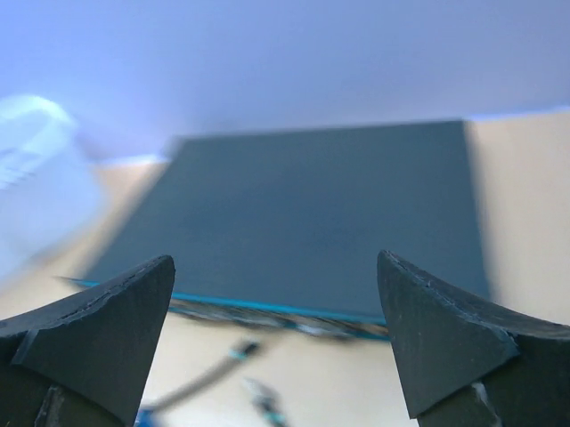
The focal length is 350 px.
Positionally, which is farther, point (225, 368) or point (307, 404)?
point (225, 368)

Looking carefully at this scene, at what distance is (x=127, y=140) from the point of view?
656 mm

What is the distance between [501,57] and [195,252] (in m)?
0.449

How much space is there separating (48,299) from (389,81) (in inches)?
20.75

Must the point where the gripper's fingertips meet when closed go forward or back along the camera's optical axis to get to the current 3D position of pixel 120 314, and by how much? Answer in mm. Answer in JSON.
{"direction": "back", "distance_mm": 48}

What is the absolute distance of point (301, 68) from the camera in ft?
1.631

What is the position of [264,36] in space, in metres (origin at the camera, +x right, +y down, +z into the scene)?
(-0.031, -0.242, 0.470)

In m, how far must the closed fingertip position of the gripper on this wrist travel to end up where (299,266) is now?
0.174

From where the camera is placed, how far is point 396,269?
123 millimetres

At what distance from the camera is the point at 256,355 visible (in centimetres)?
31.7

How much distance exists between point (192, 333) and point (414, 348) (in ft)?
0.938

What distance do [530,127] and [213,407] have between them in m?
0.481

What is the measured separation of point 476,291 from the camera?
26.7 centimetres

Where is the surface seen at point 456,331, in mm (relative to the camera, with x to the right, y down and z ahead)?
(39, 27, 80)

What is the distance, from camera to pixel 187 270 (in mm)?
348

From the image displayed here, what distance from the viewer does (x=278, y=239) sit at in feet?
1.143

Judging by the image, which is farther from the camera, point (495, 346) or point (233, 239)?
point (233, 239)

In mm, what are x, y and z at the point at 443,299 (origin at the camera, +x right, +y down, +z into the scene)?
(41, 22, 92)

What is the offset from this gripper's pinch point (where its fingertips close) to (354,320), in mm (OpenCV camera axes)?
(59, 64, 130)

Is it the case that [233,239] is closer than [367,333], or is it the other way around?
[367,333]

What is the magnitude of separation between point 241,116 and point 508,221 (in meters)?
0.408

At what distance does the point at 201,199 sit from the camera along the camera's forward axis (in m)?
0.417

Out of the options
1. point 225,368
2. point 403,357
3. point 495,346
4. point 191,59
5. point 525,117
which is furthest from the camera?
point 191,59

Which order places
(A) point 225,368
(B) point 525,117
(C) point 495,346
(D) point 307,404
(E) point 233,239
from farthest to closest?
(B) point 525,117
(E) point 233,239
(A) point 225,368
(D) point 307,404
(C) point 495,346

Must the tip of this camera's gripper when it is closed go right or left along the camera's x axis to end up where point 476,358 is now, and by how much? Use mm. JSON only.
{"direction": "right", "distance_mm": 44}

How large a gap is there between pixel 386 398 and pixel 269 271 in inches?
5.53

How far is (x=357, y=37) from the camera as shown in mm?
454
